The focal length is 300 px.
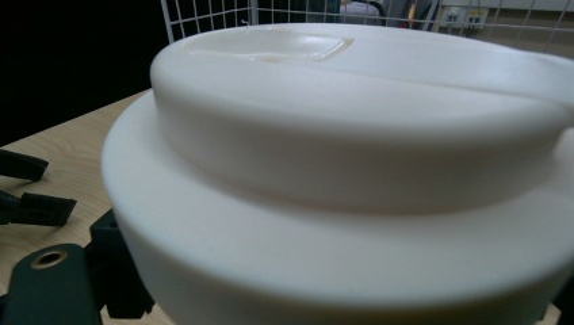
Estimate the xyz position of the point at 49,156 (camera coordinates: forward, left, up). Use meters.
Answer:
(0.358, 0.290, 0.007)

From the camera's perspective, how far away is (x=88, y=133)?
0.41 m

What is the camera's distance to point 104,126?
1.381 ft

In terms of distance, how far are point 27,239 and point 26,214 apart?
4.0 centimetres

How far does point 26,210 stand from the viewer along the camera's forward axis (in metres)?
0.22

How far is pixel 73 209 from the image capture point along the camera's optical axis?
0.28 meters

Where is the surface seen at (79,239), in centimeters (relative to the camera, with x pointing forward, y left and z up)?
(24.8, 17.6, -6.5)

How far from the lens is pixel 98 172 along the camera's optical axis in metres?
0.33

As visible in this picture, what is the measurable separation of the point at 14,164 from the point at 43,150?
0.285ft

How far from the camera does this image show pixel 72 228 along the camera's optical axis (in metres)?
0.26

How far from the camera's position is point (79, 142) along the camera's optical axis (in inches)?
15.11

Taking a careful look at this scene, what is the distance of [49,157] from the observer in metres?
0.36

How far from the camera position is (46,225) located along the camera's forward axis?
0.796 ft

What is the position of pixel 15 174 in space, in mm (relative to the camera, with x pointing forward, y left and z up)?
(296, 274, -12)

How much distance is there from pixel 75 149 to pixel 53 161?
0.03m
